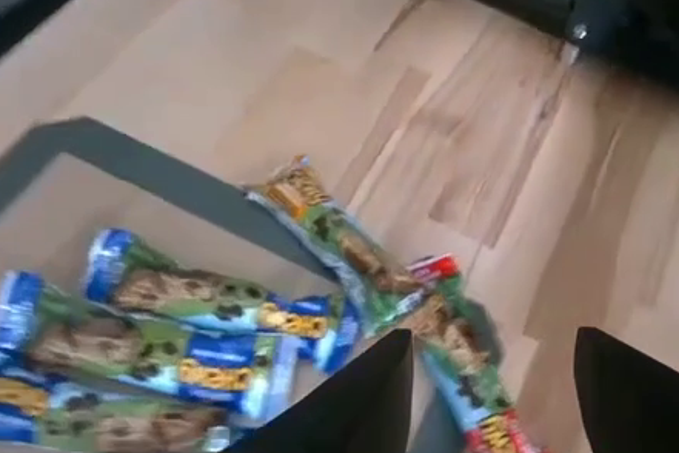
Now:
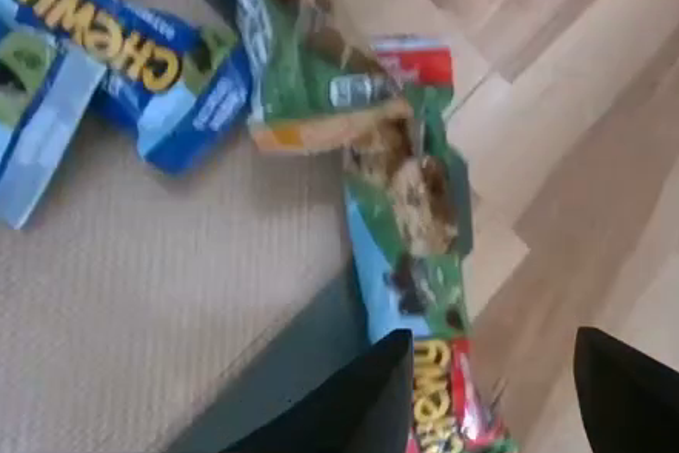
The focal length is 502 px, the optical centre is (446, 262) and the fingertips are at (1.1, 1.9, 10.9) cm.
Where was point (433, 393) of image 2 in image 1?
[502, 445]
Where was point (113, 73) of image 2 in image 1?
[302, 338]
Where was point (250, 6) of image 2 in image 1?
[346, 275]
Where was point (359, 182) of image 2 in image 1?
[428, 344]
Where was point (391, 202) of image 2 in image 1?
[448, 350]
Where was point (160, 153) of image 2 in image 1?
[329, 366]
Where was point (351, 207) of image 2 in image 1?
[428, 357]
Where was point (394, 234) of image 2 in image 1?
[454, 366]
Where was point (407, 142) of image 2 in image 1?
[446, 316]
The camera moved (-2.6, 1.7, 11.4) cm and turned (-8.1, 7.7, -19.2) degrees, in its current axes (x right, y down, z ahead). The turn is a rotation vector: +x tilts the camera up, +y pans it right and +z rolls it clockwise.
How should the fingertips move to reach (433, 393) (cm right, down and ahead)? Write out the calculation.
Match in image 1: (502, 445)
Lens distortion: small
Corrected for the turn = (502, 445) rotated by (8.1, -7.7, 19.2) degrees = (385, 366)
Parallax in x = 385 − 433 = -48 px
Pixels from centre = 385 − 446 = -61 px
Depth = (focal length × move right − pixels from centre × move ahead) ÷ parallax = (502 × (-2.6) − (-61) × 11.4) ÷ (-48) = (-1305.2 − (-695.4)) ÷ (-48) = -609.8 ÷ (-48) = 12.7 cm
Right of the camera = (x − centre x) × depth ÷ focal length = (433 − 446) × 12.7 ÷ 502 = -0.3 cm
Down from the camera = (y − centre y) × depth ÷ focal length = (393 − 262) × 12.7 ÷ 502 = 3.3 cm
From the fingertips = (right, down, depth) − fingertips = (-0.3, 3.3, 12.7) − (1.1, 1.9, 10.9) = (-1.4, 1.4, 1.8) cm
Is that point where the fingertips would close? no
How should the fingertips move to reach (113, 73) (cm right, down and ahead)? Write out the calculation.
Match in image 1: (302, 338)
Lens distortion: small
Corrected for the turn = (302, 338) rotated by (8.1, -7.7, 19.2) degrees = (221, 204)
Parallax in y = 204 − 73 = 131 px
Pixels from centre = 204 − 262 = -58 px
Depth = (focal length × move down − pixels from centre × move ahead) ÷ parallax = (502 × 1.7 − (-58) × 11.4) ÷ 131 = (853.4 − (-661.2)) ÷ 131 = 1514.6 ÷ 131 = 11.6 cm
Right of the camera = (x − centre x) × depth ÷ focal length = (113 − 446) × 11.6 ÷ 502 = -7.7 cm
Down from the camera = (y − centre y) × depth ÷ focal length = (73 − 262) × 11.6 ÷ 502 = -4.4 cm
From the fingertips = (right, down, depth) − fingertips = (-7.7, -4.4, 11.6) − (1.1, 1.9, 10.9) = (-8.8, -6.3, 0.7) cm
Is that point where the fingertips would close? no
